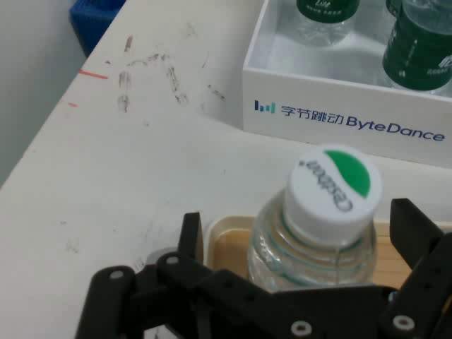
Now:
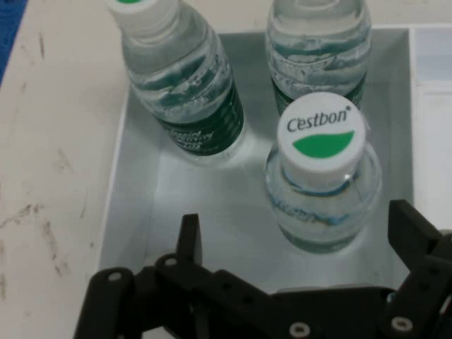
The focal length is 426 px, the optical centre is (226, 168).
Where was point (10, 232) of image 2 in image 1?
[137, 68]
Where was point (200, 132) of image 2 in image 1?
out of view
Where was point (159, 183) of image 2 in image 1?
[273, 53]
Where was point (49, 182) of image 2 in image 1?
[176, 42]
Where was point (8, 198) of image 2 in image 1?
[139, 47]
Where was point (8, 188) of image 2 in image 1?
[140, 41]
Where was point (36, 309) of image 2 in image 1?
[154, 121]
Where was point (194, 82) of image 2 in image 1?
out of view
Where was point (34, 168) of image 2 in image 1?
[164, 32]
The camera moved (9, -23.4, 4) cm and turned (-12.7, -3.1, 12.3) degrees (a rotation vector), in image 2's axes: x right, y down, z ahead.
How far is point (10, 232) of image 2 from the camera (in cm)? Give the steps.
Match in image 1: (137, 68)
Lens distortion: small
Corrected for the turn = (137, 68) rotated by (12.7, 3.1, -12.3) degrees = (124, -15)
Parallax in y = -15 - 232 = -247 px
Pixels from centre = -15 - 168 = -183 px
Depth = (focal length * move down - pixels from centre * move ahead) / parallax = (426 * (-23.4) - (-183) * 4) / (-247) = (-9968.4 - (-732)) / (-247) = -9236.4 / (-247) = 37.4 cm
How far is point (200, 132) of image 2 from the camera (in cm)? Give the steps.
Match in image 1: out of view, so can't triangulate
Depth by eye ~ 28.0 cm
